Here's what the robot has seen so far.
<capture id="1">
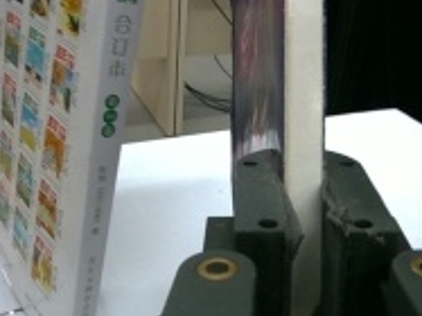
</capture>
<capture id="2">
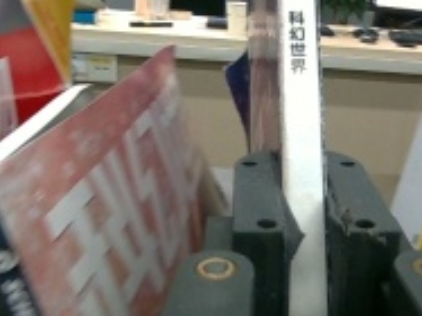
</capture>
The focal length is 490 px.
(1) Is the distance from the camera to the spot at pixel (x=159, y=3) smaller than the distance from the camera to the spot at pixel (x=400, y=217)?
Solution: Nope
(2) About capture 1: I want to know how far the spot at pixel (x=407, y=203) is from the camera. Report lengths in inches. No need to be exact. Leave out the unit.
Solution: 18
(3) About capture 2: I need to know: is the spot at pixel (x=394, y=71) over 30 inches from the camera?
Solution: Yep
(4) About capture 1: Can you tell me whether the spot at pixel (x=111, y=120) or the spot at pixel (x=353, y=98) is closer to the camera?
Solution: spot at pixel (x=111, y=120)
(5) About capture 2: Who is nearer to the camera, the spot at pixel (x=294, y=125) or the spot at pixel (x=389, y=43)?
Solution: spot at pixel (x=294, y=125)
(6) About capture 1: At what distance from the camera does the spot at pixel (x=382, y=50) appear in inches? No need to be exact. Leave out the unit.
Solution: 58
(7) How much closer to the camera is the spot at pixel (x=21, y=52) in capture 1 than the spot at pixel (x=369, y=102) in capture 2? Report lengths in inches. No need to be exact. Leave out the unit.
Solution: 48
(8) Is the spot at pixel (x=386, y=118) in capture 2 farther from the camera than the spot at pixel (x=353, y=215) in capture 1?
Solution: Yep
